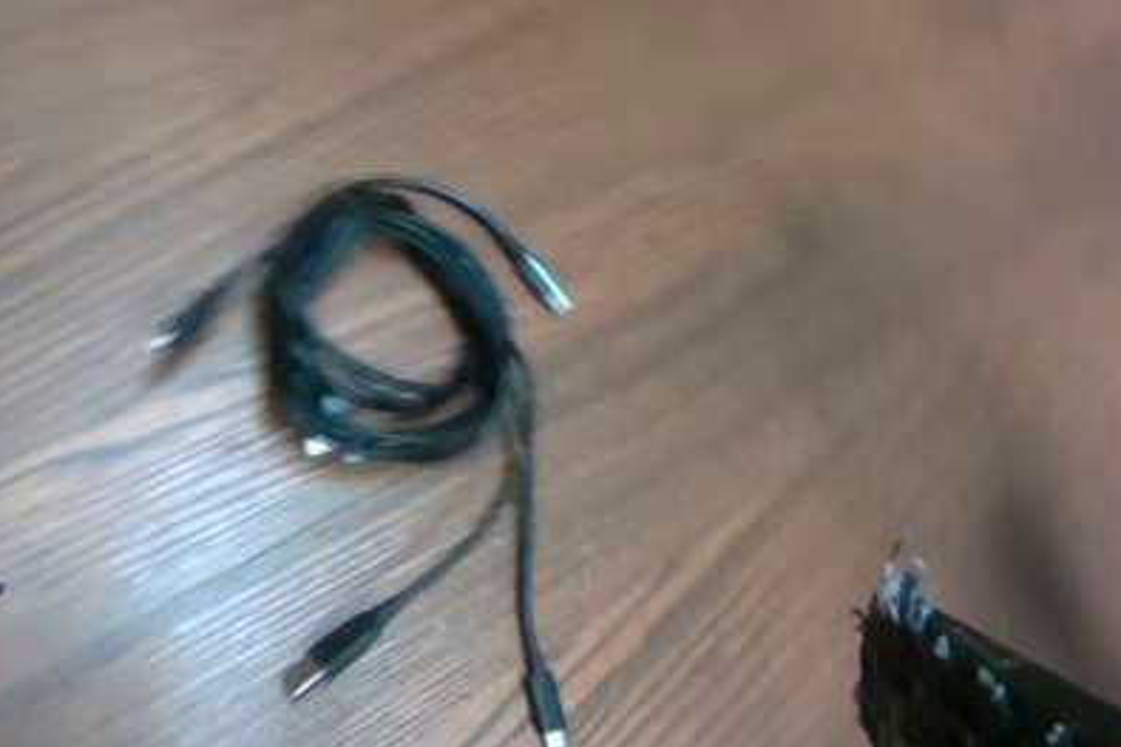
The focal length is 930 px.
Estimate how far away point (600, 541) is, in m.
0.403
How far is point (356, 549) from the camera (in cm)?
37.0
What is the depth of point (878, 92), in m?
0.574
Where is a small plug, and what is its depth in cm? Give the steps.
Position in the image: (350, 637)
Opposite edges: (288, 689), (385, 611)
Size in the image = √((385 − 288)² + (689 − 611)²) = 124 px
True size ≈ 4.6 cm
Depth = focal length × true size / size in the image = 930 × 4.6 / 124 = 34.5 cm
